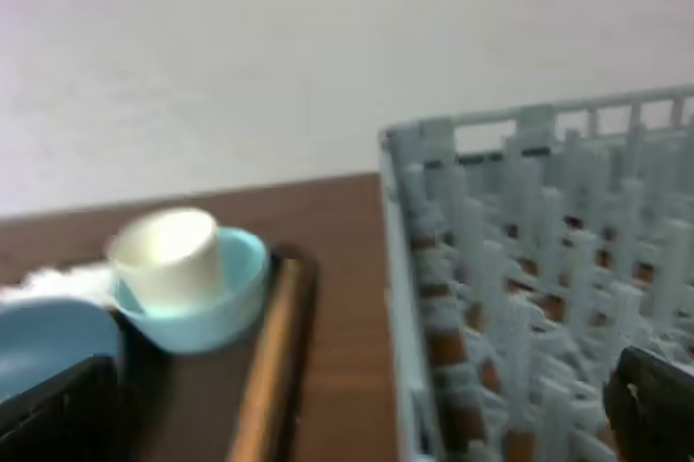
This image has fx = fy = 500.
width of the white cup?
~6.8 cm

